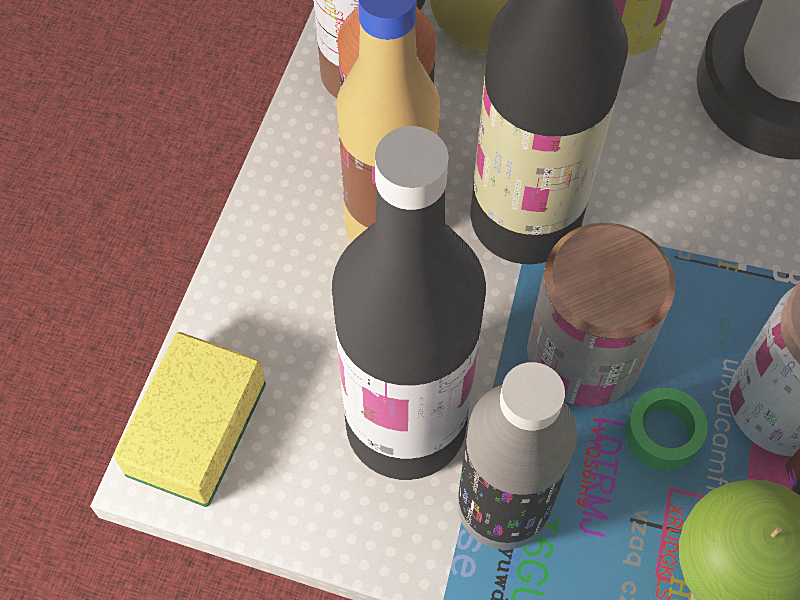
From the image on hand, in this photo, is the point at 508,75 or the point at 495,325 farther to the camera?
the point at 495,325

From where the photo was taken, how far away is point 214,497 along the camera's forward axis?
0.744 meters

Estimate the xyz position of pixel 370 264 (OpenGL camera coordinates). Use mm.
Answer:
(-14, 16, -560)

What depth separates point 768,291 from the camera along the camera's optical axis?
31.75 inches

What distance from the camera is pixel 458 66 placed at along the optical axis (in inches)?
35.07

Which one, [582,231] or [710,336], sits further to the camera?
[710,336]

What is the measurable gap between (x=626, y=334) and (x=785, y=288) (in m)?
0.189

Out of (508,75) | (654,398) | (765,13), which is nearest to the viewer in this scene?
(508,75)

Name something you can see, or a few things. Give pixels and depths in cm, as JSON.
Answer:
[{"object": "bottle", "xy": [516, 457], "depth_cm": 60.5}]

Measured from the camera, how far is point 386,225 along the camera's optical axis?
0.526m

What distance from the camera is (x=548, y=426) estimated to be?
594 millimetres

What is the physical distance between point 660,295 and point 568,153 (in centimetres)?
9.6

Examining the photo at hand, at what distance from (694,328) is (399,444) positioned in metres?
0.226

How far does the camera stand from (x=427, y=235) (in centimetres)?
52.9

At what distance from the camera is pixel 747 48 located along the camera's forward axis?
2.772 feet

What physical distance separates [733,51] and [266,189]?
1.116 feet

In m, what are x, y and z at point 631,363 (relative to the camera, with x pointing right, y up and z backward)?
(0.136, -0.037, -0.715)

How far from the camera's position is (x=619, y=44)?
649 millimetres
